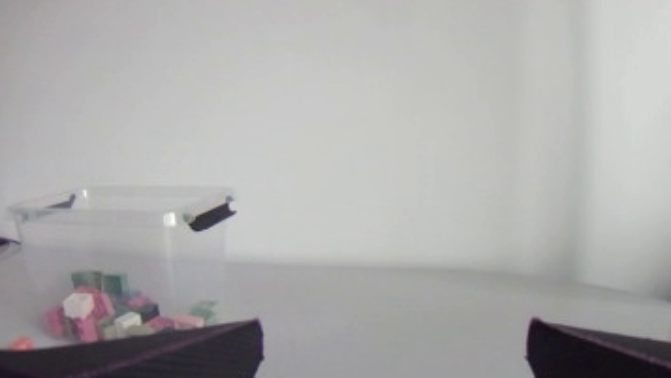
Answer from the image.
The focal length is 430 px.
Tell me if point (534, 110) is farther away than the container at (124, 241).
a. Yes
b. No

a

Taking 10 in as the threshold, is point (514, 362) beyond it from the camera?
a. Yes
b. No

a

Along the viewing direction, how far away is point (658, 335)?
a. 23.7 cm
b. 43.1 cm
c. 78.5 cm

b

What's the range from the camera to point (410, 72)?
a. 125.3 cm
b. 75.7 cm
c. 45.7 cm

b

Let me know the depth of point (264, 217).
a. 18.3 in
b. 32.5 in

b

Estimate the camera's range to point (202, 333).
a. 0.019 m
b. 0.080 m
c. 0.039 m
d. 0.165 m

b

